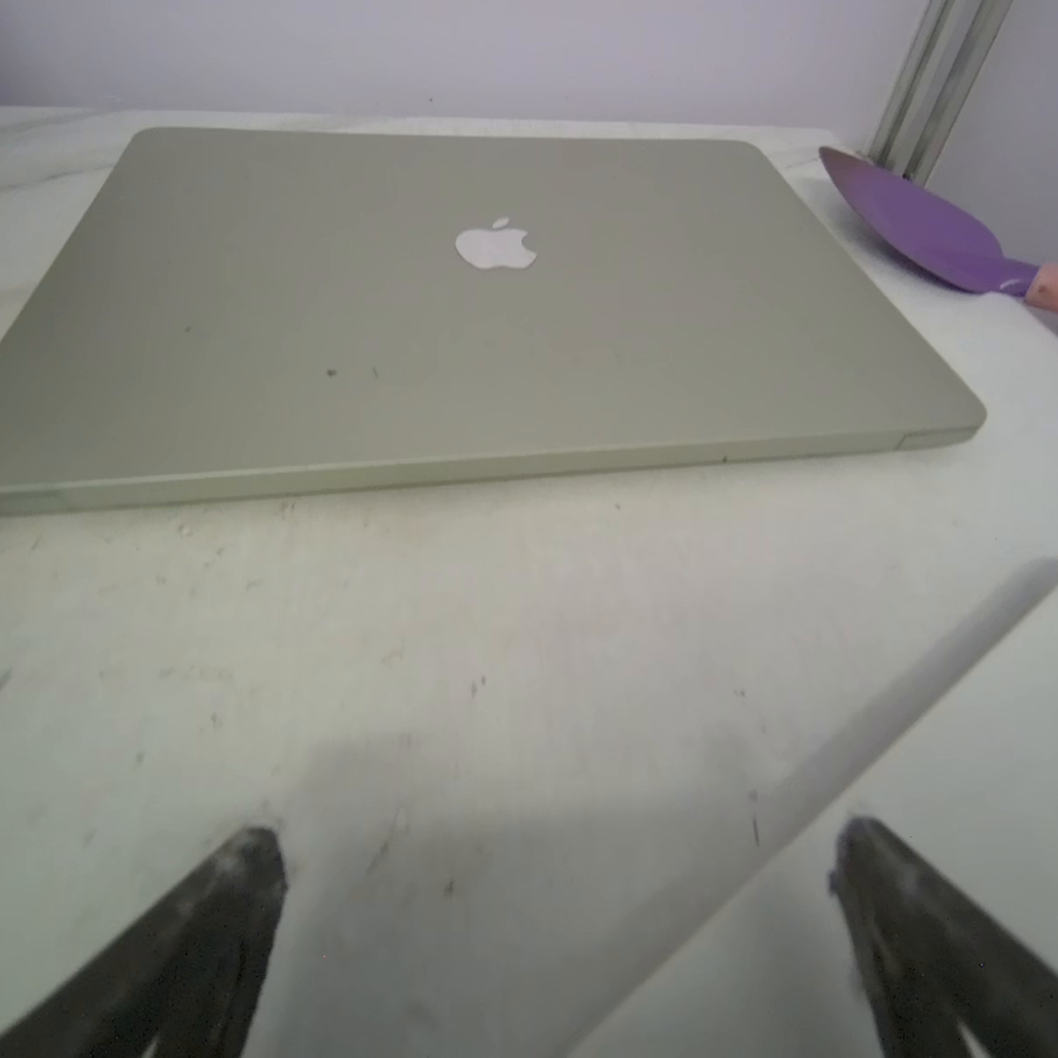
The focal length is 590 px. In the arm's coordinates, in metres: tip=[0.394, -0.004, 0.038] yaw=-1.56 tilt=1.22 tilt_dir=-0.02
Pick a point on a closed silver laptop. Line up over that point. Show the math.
Closed silver laptop: pixel (449, 349)
Where the gripper would land: (547, 897)
Gap right in the image ≈ -0.034 m
Gap up in the image ≈ 0.143 m
Image right, in the arm's axes = (cos(yaw), sin(yaw)) = (cos(-1.56), sin(-1.56)) = (0.011, -1.000)
Image up, in the arm's axes = (-sin(yaw), cos(yaw)) = (1.000, 0.011)
Move = gap right * image right + gap up * image up = -0.034 * (0.011, -1.000) + 0.143 * (1.000, 0.011) = (0.143, 0.036) m
New position = tip + move = (0.394, -0.004) + (0.143, 0.036) = (0.537, 0.032) m
Length of the move = sqrt(0.143^2 + 0.036^2) = 0.147 m
Already lined up (within 0.02 m)? 0.147 >= 0.02, so no
